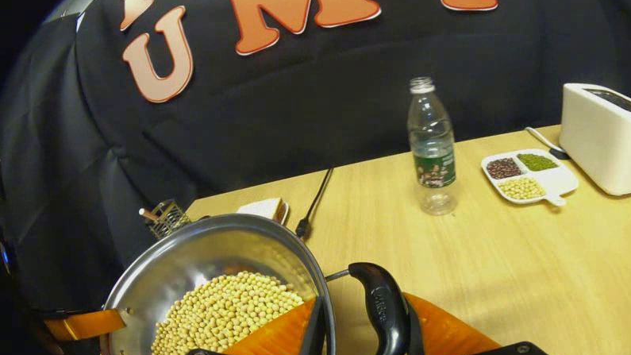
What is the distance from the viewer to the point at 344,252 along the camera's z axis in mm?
358

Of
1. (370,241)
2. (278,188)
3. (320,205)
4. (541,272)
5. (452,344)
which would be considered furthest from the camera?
(278,188)

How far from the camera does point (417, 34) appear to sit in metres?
0.465

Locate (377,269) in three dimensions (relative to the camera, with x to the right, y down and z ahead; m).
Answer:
(0.032, 0.057, 0.127)

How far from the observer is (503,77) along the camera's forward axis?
0.464 metres

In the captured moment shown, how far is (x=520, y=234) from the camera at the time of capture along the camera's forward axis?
0.250m

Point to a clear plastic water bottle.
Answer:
(432,145)

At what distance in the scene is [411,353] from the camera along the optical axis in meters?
0.072

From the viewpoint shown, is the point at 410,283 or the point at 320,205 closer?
the point at 410,283

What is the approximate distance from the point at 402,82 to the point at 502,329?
57.8cm

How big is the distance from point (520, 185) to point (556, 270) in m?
0.173

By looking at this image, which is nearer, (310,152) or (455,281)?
(455,281)

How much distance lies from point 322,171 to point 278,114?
0.663ft

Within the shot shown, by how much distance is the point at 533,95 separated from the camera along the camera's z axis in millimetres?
460

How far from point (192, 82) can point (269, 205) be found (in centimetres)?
45.1

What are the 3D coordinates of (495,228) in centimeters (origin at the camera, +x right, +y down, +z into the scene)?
(24.6, 7.9, 28.1)

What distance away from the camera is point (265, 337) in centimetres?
9.1

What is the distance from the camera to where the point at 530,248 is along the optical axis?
22.3 cm
